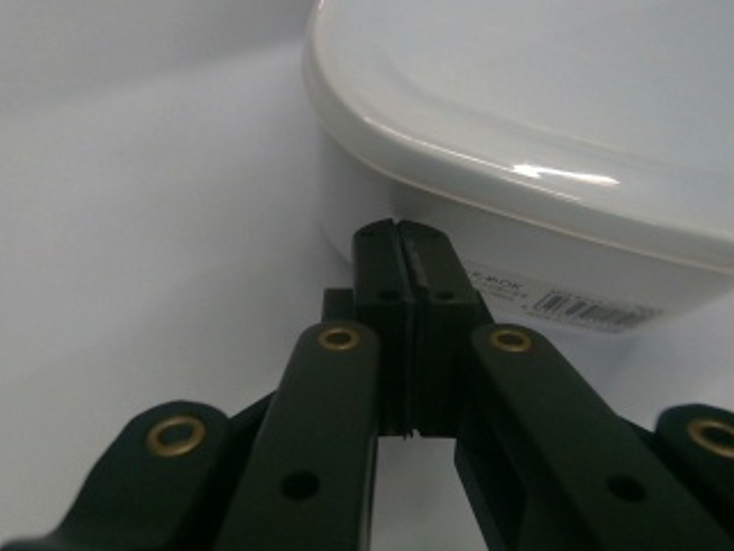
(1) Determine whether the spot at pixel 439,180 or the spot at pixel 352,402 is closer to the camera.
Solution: spot at pixel 352,402
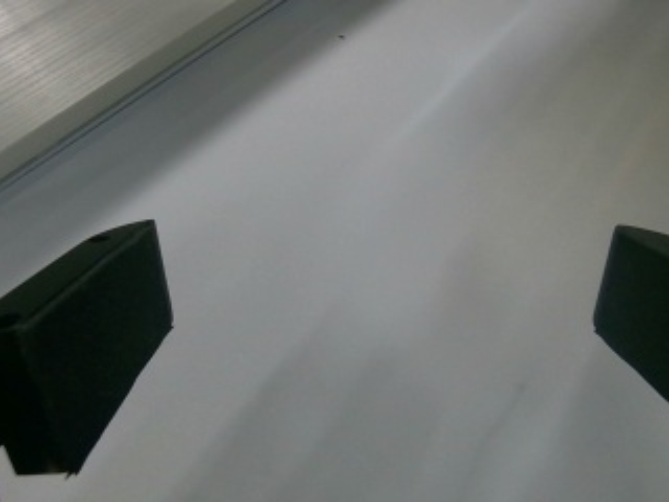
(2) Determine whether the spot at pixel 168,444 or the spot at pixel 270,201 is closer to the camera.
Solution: spot at pixel 168,444
